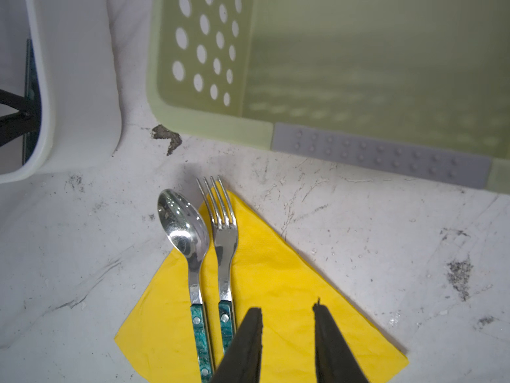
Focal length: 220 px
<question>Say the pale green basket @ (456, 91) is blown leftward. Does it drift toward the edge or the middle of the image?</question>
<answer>the middle</answer>
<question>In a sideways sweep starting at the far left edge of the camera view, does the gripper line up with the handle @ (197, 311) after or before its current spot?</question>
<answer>before</answer>
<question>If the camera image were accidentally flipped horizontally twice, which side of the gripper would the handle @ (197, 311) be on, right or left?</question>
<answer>left</answer>
